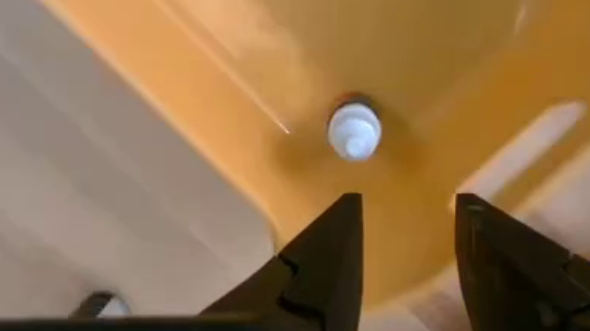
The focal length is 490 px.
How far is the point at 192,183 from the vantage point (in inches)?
8.42

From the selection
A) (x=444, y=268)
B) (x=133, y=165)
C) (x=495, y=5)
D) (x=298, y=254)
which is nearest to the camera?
(x=298, y=254)

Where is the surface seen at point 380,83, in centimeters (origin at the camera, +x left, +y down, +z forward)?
(-3.5, -3.3, 19.3)

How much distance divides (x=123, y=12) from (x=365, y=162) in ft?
0.354

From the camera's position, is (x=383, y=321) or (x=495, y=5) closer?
(x=495, y=5)

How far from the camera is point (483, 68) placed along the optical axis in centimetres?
18.6

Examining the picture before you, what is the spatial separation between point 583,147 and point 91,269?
0.204 m

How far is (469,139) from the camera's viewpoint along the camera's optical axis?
0.607ft

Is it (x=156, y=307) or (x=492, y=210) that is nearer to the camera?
(x=492, y=210)

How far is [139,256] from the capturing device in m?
0.225

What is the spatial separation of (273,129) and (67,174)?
0.088m

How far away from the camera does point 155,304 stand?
231mm

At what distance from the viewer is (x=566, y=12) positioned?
16.7 centimetres

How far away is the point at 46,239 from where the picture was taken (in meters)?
0.227

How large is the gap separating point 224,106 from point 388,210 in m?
0.075

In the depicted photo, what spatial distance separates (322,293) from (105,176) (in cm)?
17.3

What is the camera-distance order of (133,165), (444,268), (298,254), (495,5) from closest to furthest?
(298,254) → (444,268) → (495,5) → (133,165)

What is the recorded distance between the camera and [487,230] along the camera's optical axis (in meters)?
0.082

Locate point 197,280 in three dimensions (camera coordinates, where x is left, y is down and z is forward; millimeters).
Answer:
(41, 49, 225)

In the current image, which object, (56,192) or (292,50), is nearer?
(292,50)

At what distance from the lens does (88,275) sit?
0.754 feet

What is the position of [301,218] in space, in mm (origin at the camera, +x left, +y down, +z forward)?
(-3, 19, 180)
